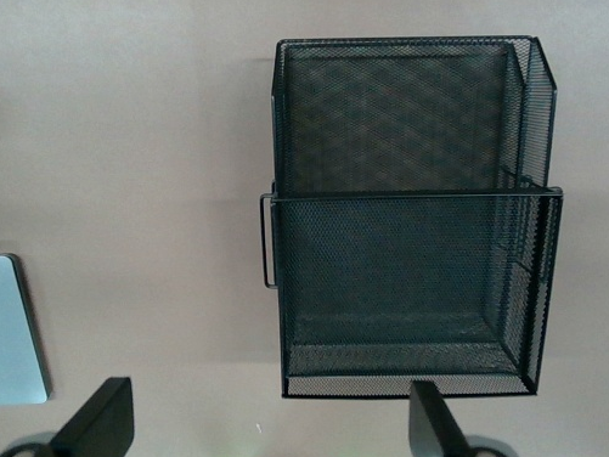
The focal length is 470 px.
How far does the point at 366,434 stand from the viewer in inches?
25.61

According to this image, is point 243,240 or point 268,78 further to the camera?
point 243,240

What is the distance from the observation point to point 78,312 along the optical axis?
1.991 feet

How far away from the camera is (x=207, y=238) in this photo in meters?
0.573

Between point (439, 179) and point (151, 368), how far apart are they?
44.3 cm

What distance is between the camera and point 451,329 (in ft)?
1.896

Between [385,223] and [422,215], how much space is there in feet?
0.143

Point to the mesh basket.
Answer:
(407, 220)

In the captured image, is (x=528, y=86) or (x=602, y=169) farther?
(x=602, y=169)

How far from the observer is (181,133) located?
536mm

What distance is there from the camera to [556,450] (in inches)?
25.55

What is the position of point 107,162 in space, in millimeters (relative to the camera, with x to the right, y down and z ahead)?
(-230, -78, 548)

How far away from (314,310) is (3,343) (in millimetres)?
407

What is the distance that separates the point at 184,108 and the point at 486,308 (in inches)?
16.97

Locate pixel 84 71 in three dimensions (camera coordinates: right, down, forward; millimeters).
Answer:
(-245, -175, 519)

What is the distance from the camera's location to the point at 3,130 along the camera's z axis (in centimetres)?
54.0

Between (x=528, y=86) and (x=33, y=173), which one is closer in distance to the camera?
(x=528, y=86)

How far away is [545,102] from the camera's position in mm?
410
